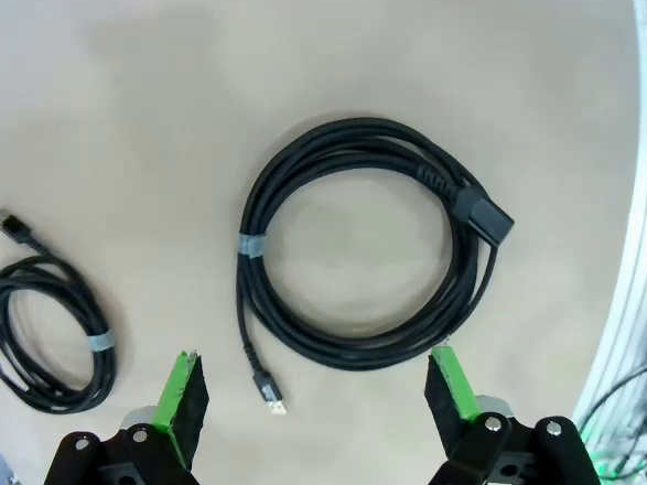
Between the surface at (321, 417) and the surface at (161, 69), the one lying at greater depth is the surface at (321, 417).
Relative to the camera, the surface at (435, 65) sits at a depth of 19.5 cm.
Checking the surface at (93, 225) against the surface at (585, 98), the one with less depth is the surface at (585, 98).
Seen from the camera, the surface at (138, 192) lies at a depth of 21.8 cm.
